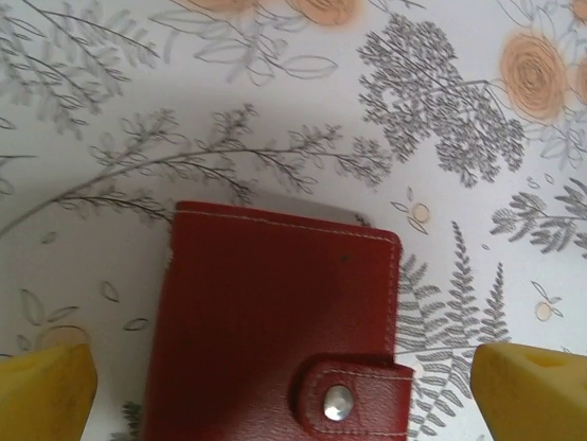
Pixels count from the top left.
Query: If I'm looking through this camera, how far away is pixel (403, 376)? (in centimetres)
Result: Its depth is about 12.8 cm.
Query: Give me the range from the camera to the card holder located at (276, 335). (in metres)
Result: The card holder located at (276, 335) sits about 0.117 m away.
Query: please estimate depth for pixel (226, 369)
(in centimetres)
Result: Somewhere near 11.2 cm.
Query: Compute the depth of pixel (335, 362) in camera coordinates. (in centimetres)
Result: 12.0 cm or so.
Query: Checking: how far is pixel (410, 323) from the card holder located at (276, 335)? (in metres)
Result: It comes to 0.060 m.
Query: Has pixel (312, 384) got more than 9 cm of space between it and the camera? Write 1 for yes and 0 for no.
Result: 1
